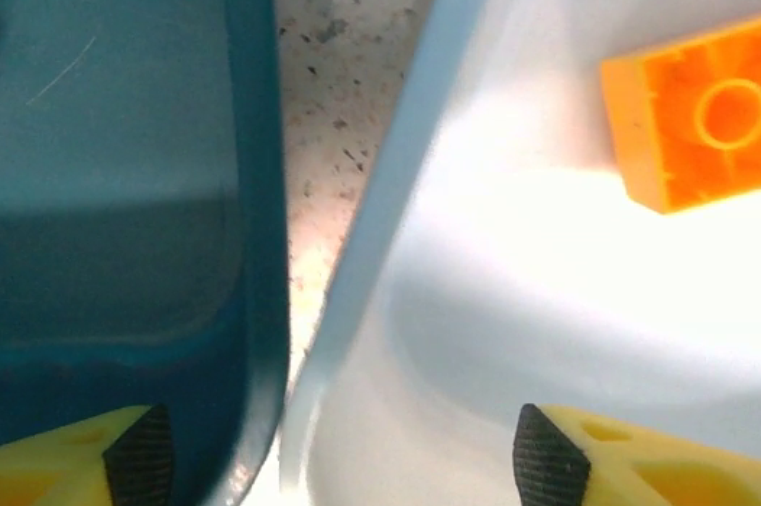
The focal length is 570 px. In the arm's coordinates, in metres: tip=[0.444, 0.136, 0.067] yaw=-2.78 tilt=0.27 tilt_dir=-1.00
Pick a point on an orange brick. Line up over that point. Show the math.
Orange brick: pixel (700, 109)
Going straight down, the gripper lands at: (343, 434)
Offset right in the image ≈ 0.067 m
Offset up in the image ≈ 0.052 m
Image right, in the arm's axes = (cos(yaw), sin(yaw)) = (cos(-2.78), sin(-2.78)) = (-0.935, -0.354)
Image up, in the arm's axes = (-sin(yaw), cos(yaw)) = (0.354, -0.935)
Move = offset right × image right + offset up × image up = 0.067 × (-0.935, -0.354) + 0.052 × (0.354, -0.935) = (-0.044, -0.072) m
New position = tip + move = (0.444, 0.136) + (-0.044, -0.072) = (0.400, 0.064) m
Distance to move = √((-0.044)² + (-0.072)²) = 0.084 m
Lined up before the move (within 0.02 m)? 0.084 ≥ 0.02, so no
